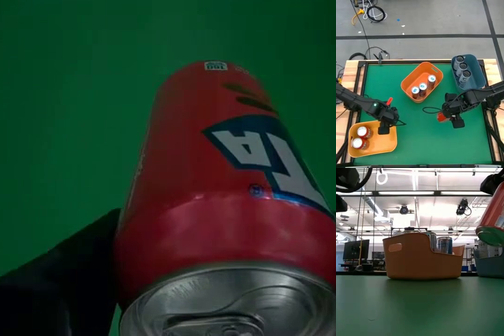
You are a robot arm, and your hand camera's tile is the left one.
The end effector points straight at the red soda can at 233,177 after shifting 0.001 metres to the right and 0.028 metres up.
Looking through the camera, the red soda can at 233,177 is about 0.073 metres away.
